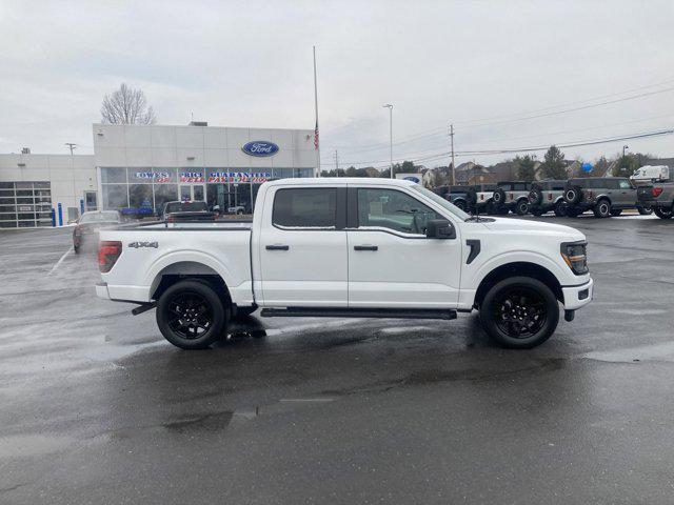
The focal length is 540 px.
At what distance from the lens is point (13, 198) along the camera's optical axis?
41.8m

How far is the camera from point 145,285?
252 inches

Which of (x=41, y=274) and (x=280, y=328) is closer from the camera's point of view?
(x=280, y=328)

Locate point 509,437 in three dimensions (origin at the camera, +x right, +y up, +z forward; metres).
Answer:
(1.27, -1.37, 4.02)

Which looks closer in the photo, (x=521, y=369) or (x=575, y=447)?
(x=575, y=447)

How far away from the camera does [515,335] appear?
6168 millimetres

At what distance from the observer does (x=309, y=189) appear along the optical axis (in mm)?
6344

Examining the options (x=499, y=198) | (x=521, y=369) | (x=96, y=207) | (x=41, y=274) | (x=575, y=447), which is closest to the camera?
(x=575, y=447)

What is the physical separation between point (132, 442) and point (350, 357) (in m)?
2.58

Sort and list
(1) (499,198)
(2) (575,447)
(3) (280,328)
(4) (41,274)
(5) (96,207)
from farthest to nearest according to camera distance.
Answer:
(5) (96,207) > (1) (499,198) > (4) (41,274) > (3) (280,328) > (2) (575,447)

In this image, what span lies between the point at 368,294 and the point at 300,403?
5.82ft

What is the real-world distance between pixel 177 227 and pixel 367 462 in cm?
416

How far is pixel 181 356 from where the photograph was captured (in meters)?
6.27

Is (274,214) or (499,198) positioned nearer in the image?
(274,214)

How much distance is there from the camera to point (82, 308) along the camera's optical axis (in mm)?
9242

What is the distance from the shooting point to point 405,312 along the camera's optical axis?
615 centimetres

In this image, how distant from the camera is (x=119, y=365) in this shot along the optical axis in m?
5.96

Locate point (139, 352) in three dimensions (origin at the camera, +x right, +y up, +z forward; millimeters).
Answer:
(-2334, -1189, 6434)

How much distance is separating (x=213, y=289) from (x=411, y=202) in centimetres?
253

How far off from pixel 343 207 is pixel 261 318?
2.63 m

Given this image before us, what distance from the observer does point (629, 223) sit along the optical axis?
23.6 metres

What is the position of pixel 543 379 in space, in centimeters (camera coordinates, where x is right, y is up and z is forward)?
(198, -121, 520)

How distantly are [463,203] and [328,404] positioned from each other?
28.2 metres
